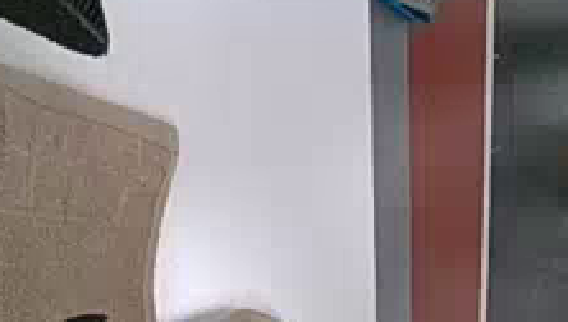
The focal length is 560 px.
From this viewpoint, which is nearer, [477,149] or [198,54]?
[198,54]

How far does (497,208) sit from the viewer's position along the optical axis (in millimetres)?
3200

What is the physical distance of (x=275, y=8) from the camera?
439 millimetres

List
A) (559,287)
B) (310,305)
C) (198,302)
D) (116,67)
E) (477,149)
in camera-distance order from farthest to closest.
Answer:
(559,287)
(477,149)
(310,305)
(198,302)
(116,67)

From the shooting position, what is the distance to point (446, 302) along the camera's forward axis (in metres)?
2.733

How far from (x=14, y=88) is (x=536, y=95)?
12.386 feet

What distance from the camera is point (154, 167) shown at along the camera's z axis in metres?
0.363

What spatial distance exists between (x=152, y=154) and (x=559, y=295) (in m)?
5.062

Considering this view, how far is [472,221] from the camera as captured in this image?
9.519 feet

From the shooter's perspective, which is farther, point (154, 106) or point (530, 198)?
point (530, 198)

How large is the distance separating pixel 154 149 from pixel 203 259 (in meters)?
0.092

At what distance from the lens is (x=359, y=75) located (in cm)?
52.7

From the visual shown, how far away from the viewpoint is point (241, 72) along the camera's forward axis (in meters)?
0.419

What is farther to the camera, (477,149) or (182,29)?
(477,149)

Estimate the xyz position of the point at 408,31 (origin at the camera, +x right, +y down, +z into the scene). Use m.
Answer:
(0.496, -0.513, 2.197)

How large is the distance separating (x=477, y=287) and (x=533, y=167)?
1.121 meters

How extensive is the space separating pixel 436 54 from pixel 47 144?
2.293m

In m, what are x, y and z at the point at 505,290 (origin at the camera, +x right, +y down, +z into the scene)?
(1.431, 0.836, 3.452)

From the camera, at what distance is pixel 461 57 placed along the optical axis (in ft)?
8.607

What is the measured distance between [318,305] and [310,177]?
0.122 m

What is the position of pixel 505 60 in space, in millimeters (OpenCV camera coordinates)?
(1254, -572, 3075)

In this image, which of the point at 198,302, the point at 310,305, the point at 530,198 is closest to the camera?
the point at 198,302

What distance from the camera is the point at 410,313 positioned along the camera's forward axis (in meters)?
2.435
